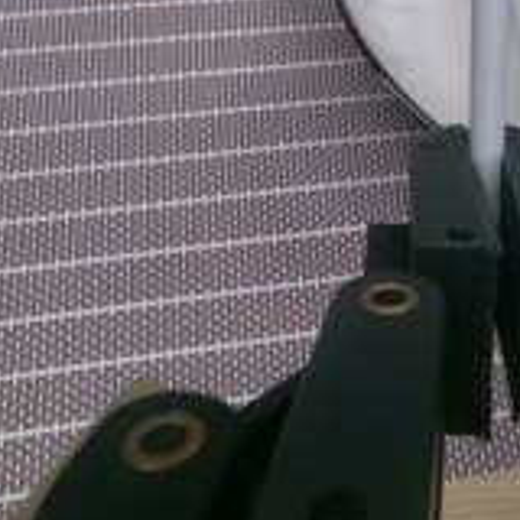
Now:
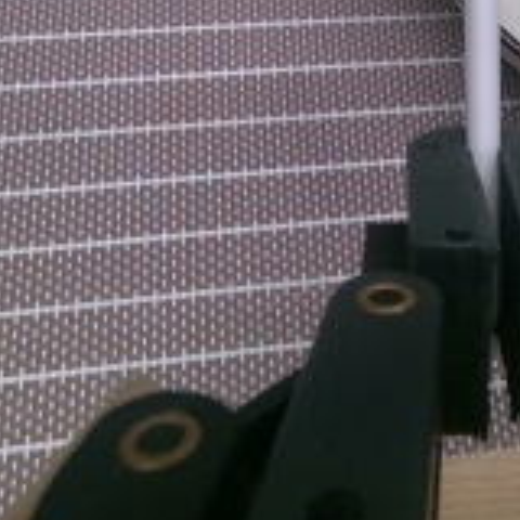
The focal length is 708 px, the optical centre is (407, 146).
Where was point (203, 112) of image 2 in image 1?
[177, 191]
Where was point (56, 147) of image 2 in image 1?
[49, 228]
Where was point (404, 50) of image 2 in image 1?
[354, 128]
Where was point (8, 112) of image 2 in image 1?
[7, 198]
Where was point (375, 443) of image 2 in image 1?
on the gripper
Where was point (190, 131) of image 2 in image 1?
[166, 209]
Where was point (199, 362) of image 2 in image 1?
hidden
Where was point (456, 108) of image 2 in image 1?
[400, 179]
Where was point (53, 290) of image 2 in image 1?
[48, 355]
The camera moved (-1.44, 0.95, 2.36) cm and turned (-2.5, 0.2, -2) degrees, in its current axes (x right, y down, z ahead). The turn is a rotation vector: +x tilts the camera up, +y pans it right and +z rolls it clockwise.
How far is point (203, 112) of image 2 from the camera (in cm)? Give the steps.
In image 1: (177, 191)
Lens distortion: small
With the camera's turn undone = (177, 191) rotated by (2.5, -0.2, 2) degrees = (174, 152)
Disparity in y = 152 - 112 = 40 px
Pixels from centre = 152 - 146 = 6 px
Depth = (focal length × move down - pixels from centre × move ahead) / disparity = (708 × 0.95 - 6 × 2.36) / 40 = (672.6 - 14.16) / 40 = 658.44 / 40 = 16.5 cm
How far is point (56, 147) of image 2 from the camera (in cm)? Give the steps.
In image 1: (49, 228)
Lens distortion: small
With the camera's turn undone = (49, 228) rotated by (2.5, -0.2, 2) degrees = (45, 184)
Disparity in y = 184 - 147 = 37 px
Pixels from centre = 184 - 146 = 38 px
Depth = (focal length × move down - pixels from centre × move ahead) / disparity = (708 × 0.95 - 38 × 2.36) / 37 = (672.6 - 89.68) / 37 = 582.92 / 37 = 15.8 cm
